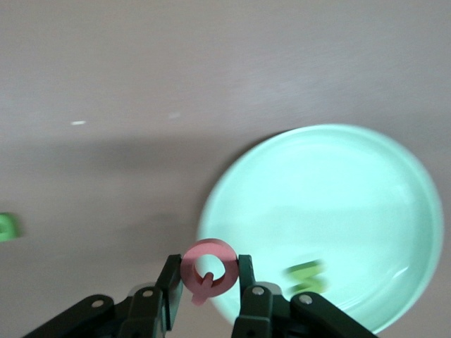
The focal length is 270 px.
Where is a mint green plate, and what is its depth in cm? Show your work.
Position in the image: (334, 195)
Opposite edges: (240, 158), (431, 275)
Size in the image = √((431 − 240)² + (275 − 158)²) = 224 px
True size ≈ 18.9 cm
Depth = focal length × true size ÷ size in the image = 270 × 18.9 ÷ 224 = 22.8 cm
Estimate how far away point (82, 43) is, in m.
0.22
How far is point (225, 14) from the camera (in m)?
0.22
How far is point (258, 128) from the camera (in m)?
0.23
